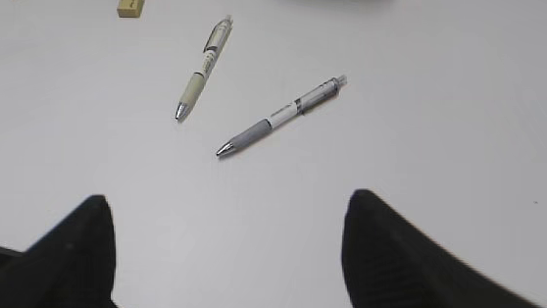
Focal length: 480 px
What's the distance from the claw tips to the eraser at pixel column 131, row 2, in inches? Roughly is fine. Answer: About 17 in
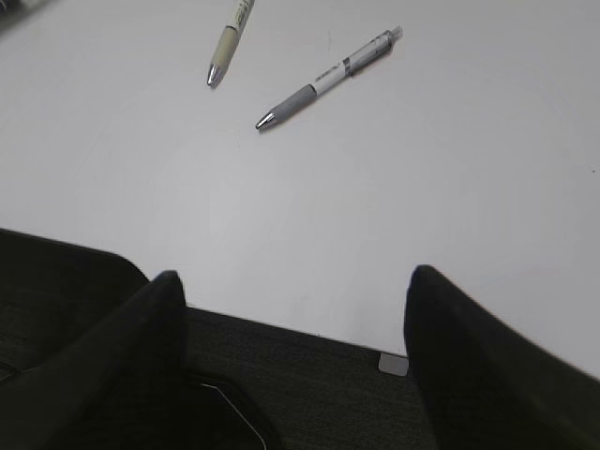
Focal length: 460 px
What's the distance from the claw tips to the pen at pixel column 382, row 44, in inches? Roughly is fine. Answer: About 12 in
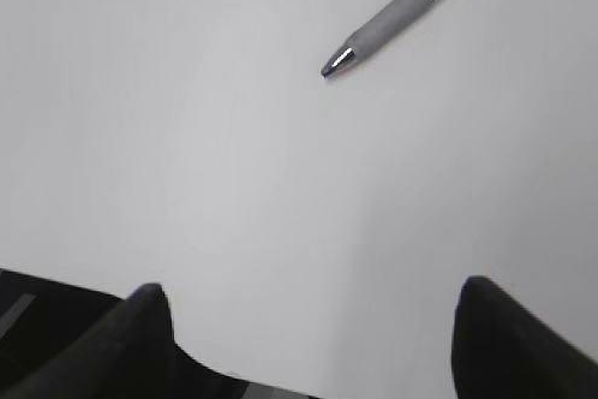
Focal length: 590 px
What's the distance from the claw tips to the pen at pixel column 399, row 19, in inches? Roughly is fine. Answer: About 6 in
